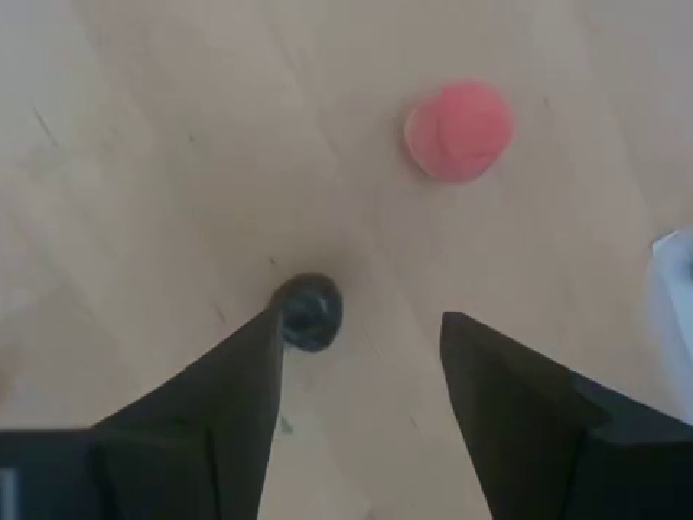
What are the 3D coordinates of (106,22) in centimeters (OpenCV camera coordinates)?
(-7.1, -7.0, 13.3)

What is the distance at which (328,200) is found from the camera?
6.09 inches

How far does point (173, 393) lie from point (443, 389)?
0.428ft

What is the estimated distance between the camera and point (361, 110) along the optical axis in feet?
0.49

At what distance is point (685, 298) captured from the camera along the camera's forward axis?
0.19 metres

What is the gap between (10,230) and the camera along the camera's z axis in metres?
0.14

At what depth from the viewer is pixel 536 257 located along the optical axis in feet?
0.57

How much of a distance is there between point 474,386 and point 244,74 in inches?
4.41

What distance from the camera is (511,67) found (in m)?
0.16

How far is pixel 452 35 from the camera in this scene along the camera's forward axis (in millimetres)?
151

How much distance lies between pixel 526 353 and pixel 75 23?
5.82 inches

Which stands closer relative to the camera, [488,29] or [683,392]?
[488,29]

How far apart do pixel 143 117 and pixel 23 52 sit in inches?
1.47

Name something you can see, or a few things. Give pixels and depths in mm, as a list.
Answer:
- dark berry [308, 312]: 146 mm

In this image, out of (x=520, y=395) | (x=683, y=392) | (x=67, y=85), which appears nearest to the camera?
(x=520, y=395)

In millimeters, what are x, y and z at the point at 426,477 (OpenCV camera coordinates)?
(31, 85, 183)

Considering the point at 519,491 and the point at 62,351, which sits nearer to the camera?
the point at 519,491

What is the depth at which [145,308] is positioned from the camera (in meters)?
0.15
